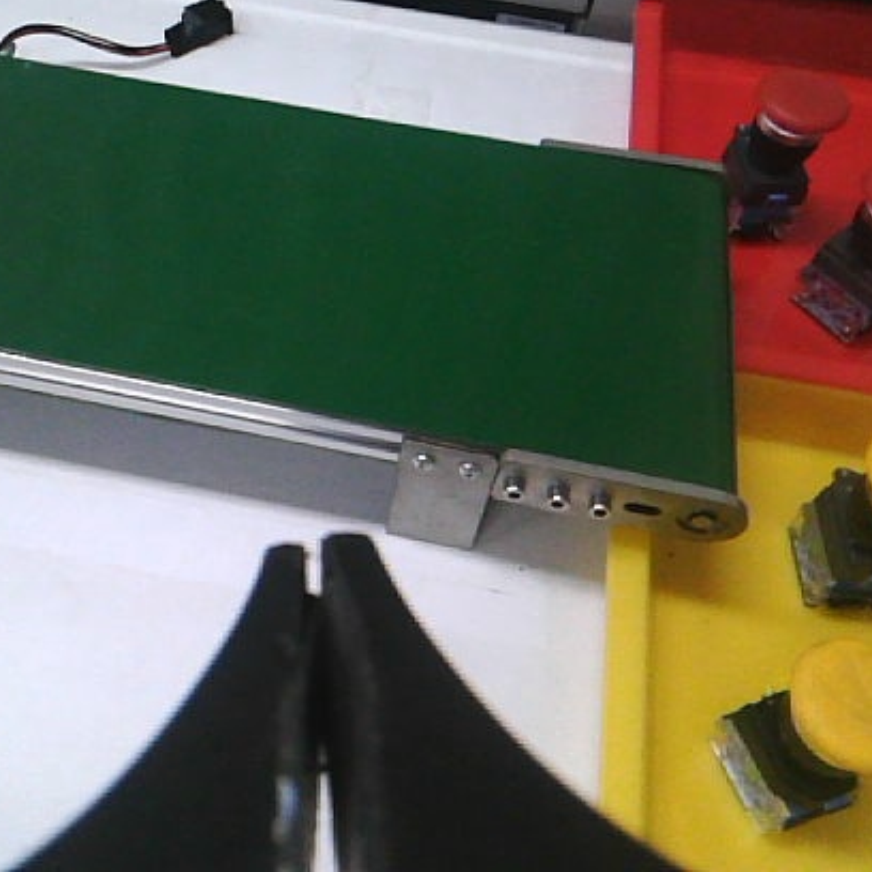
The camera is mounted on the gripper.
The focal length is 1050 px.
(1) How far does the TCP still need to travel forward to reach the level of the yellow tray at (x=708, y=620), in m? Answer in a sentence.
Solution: The forward distance from the fingertips along the tool axis to the yellow tray at (x=708, y=620) is 0.231 metres.
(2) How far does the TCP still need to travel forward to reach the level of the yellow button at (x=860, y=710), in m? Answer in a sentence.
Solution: The forward distance from the fingertips along the tool axis to the yellow button at (x=860, y=710) is 0.143 metres.
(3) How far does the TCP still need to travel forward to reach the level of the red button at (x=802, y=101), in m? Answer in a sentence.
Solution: The forward distance from the fingertips along the tool axis to the red button at (x=802, y=101) is 0.355 metres.
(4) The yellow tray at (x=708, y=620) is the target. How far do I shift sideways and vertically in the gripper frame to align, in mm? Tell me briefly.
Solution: Move the gripper 142 millimetres right and 164 millimetres down.
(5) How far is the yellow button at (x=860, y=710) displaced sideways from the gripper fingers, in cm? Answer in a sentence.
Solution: The lateral move that lines the hand up with the yellow button at (x=860, y=710) is 14.9 centimetres right.
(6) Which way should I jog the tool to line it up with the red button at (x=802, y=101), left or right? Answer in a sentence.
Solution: The red button at (x=802, y=101) is positioned to the gripper's right.
